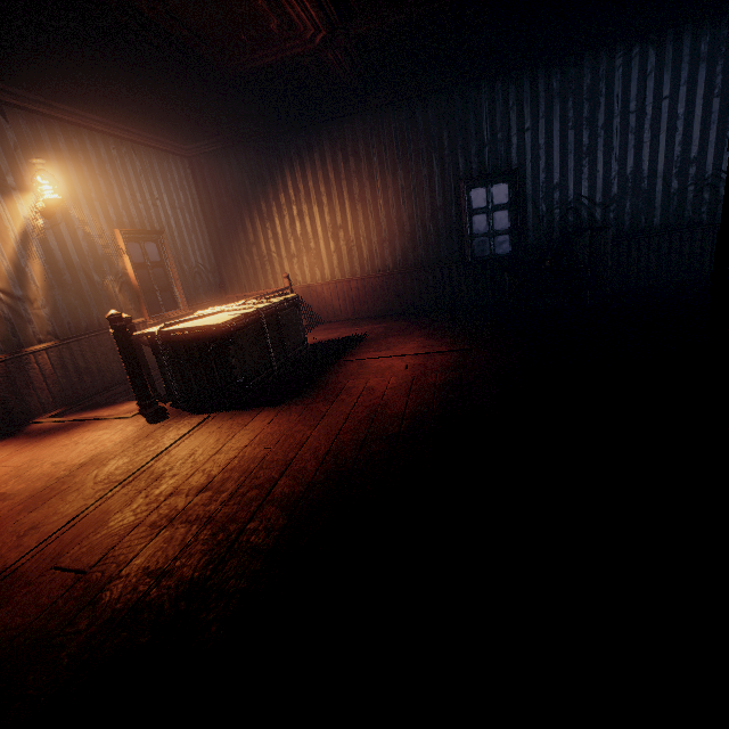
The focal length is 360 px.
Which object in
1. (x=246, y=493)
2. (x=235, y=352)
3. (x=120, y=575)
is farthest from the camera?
(x=235, y=352)

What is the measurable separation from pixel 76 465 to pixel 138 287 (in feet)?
12.7

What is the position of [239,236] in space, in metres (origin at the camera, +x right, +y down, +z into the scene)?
(-2.72, -2.79, 7.94)

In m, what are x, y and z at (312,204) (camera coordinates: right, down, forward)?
(-1.05, -3.24, 7.38)

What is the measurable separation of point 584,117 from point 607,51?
0.89 metres

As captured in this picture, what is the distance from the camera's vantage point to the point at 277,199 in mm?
7508

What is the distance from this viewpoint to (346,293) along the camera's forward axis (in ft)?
25.5

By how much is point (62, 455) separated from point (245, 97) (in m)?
5.70

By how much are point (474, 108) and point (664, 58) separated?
2786mm

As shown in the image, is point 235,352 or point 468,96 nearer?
point 235,352

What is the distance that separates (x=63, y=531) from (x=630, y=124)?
8.68m

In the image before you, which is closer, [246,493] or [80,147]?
[246,493]

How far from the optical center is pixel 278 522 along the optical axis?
2.04 m

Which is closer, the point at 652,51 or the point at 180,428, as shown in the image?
the point at 180,428

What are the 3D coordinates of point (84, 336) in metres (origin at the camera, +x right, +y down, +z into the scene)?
(-3.99, -0.40, 5.20)

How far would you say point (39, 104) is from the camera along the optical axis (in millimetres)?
4840

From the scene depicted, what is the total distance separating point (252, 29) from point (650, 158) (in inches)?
247

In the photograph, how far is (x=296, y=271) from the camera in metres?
7.91

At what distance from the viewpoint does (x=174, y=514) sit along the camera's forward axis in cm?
224

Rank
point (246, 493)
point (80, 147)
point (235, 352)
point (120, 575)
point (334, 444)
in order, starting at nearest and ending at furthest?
1. point (120, 575)
2. point (246, 493)
3. point (334, 444)
4. point (235, 352)
5. point (80, 147)

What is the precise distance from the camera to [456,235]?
698cm

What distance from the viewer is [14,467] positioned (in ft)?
10.8

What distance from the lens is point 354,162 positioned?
696 centimetres
